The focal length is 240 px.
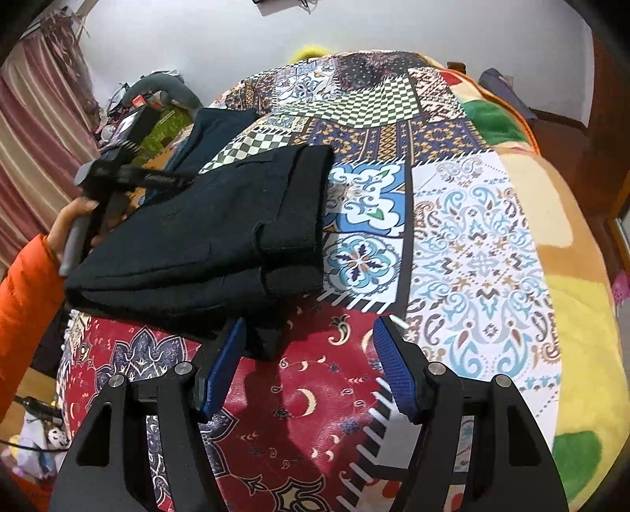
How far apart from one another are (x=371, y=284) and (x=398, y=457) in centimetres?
11.2

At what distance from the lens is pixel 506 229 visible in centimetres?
13.7

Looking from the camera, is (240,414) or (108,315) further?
(108,315)

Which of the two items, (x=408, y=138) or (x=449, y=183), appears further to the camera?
(x=408, y=138)

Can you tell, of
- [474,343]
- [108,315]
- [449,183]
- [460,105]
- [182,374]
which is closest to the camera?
[182,374]

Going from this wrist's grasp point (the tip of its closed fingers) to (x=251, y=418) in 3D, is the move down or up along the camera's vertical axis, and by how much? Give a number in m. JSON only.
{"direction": "down", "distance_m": 0.046}

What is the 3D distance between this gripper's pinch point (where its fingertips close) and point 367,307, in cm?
4.4

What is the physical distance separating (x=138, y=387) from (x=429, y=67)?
0.653 meters

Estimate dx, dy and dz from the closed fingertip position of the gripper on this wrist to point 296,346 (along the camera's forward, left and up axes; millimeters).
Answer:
(6, 8, -13)

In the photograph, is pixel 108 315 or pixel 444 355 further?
pixel 108 315

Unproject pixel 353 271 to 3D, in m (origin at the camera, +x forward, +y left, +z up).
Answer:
(0.174, -0.033, -0.007)

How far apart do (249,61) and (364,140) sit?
1.400 m

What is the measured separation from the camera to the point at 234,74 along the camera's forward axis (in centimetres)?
119.6

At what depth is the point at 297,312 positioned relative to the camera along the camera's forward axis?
153mm

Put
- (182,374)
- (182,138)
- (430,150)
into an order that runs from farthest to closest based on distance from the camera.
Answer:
(182,138)
(430,150)
(182,374)

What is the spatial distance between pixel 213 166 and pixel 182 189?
0.472 ft

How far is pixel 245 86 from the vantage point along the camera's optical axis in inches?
25.34

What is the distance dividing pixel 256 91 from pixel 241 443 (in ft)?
2.680

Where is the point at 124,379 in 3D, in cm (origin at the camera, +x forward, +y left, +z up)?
(6.1, 6.6, -4.2)

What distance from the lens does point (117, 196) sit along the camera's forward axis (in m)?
0.189

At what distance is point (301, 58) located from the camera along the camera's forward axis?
106.9 cm

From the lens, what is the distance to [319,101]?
440 millimetres

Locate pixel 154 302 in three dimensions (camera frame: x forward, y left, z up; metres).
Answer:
(0.124, 0.092, -0.025)

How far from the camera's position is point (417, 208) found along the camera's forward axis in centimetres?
19.6

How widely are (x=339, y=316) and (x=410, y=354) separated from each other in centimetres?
7.2

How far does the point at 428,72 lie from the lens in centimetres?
35.3

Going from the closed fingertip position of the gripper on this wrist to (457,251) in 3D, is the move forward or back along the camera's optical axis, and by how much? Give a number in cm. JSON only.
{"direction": "forward", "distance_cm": 2.2}
